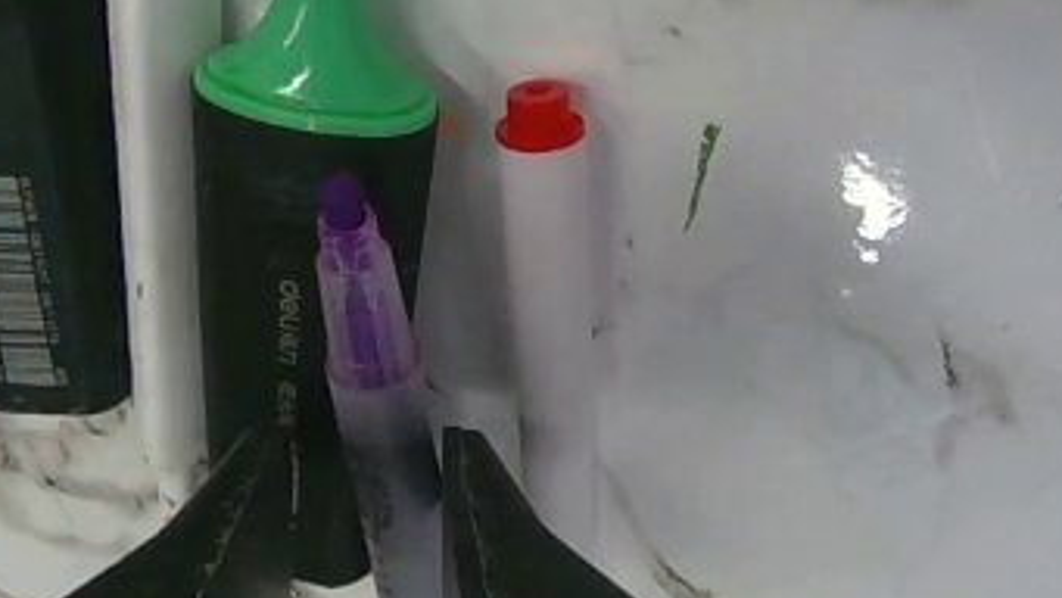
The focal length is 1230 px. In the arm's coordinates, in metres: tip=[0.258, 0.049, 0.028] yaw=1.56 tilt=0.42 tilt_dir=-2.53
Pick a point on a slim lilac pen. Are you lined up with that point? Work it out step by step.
Slim lilac pen: at (369, 337)
Where the gripper would land: (366, 458)
Error right in the picture ≈ 0.002 m
Error up in the picture ≈ 0.020 m
Picture right, in the arm's axes = (cos(yaw), sin(yaw)) = (cos(1.56), sin(1.56)) = (0.011, 1.000)
Picture up, in the arm's axes = (-sin(yaw), cos(yaw)) = (-1.000, 0.011)
Move = error right × picture right + error up × picture up = 0.002 × (0.011, 1.000) + 0.020 × (-1.000, 0.011) = (-0.020, 0.002) m
Goal = tip + move = (0.258, 0.049) + (-0.020, 0.002) = (0.238, 0.051) m
Distance to move = √((-0.020)² + 0.002²) = 0.02010 m
Lined up (within 0.02 m)? 0.02010 ≥ 0.02, so no
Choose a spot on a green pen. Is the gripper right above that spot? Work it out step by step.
Green pen: at (306, 101)
Where the gripper would land: (366, 458)
Error right in the picture ≈ -0.005 m
Error up in the picture ≈ 0.045 m
Picture right, in the arm's axes = (cos(yaw), sin(yaw)) = (cos(1.56), sin(1.56)) = (0.011, 1.000)
Picture up, in the arm's axes = (-sin(yaw), cos(yaw)) = (-1.000, 0.011)
Move = error right × picture right + error up × picture up = -0.005 × (0.011, 1.000) + 0.045 × (-1.000, 0.011) = (-0.045, -0.005) m
Goal = tip + move = (0.258, 0.049) + (-0.045, -0.005) = (0.213, 0.044) m
Distance to move = √((-0.045)² + (-0.005)²) = 0.045 m
Lined up (within 0.02 m)? 0.045 ≥ 0.02, so no
